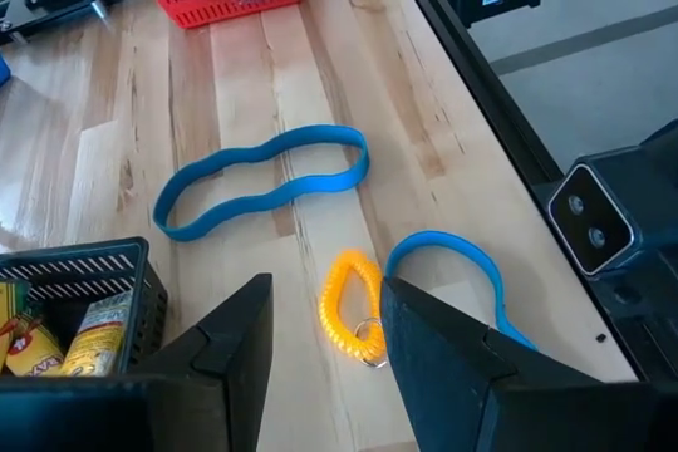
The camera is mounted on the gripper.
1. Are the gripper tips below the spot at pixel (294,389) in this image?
no
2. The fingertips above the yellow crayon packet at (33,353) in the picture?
yes
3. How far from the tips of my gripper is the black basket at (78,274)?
~7.6in
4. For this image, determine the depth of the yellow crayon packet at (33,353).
~9.2in
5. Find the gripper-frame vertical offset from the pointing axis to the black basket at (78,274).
down 2.1in
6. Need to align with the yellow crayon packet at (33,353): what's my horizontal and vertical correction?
left 6.2in; down 3.6in
